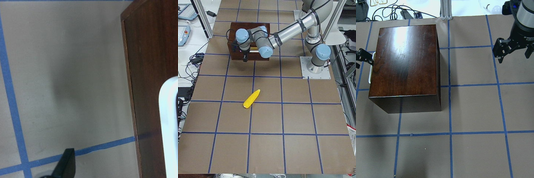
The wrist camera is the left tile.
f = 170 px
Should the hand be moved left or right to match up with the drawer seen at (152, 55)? Should be right.
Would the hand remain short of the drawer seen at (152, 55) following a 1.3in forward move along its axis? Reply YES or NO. YES.
